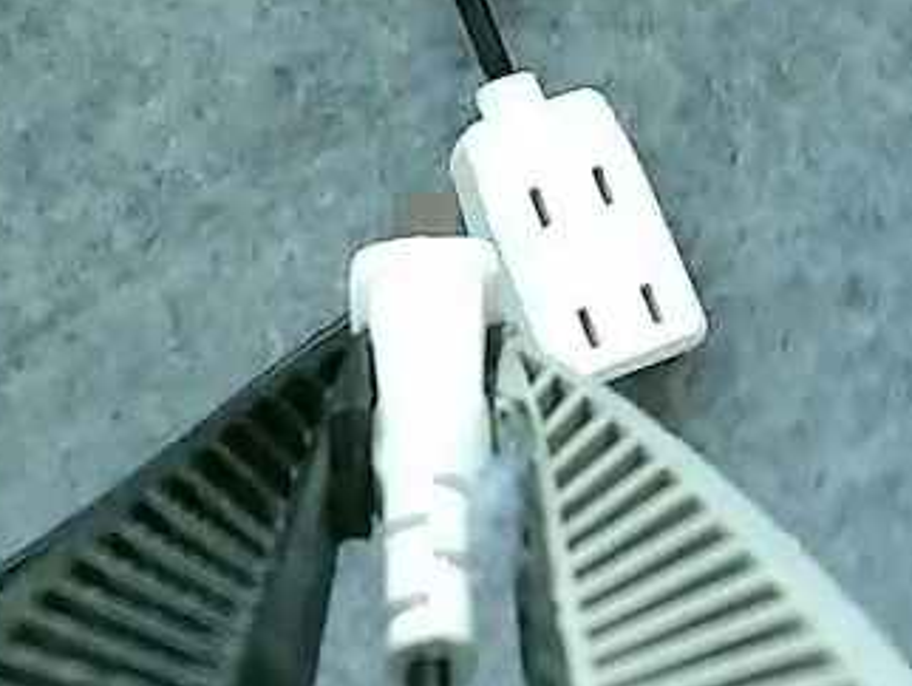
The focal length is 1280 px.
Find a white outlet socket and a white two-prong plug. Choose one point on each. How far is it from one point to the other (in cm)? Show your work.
White outlet socket: at (576, 225), depth ≈ 23.4 cm
White two-prong plug: at (423, 491), depth ≈ 12.4 cm
Gap across the image ≈ 3.4 cm
Depth gap = 23.4 − 12.4 = 11.0 cm
Straight-line distance = √(gap across the image² + depth gap²) = √(3.4² + 11.0²) = 11.5 cm
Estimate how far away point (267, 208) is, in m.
0.264
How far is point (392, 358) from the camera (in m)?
0.134
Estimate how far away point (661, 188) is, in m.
0.247
